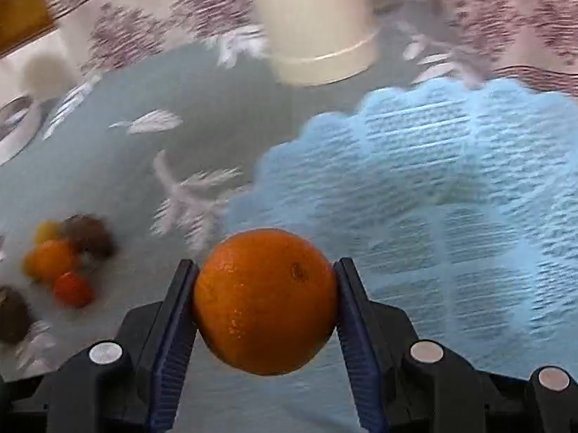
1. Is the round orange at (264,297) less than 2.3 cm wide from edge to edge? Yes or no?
No.
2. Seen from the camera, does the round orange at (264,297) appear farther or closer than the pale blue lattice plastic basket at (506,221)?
Closer.
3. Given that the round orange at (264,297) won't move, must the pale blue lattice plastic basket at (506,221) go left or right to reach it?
Left.
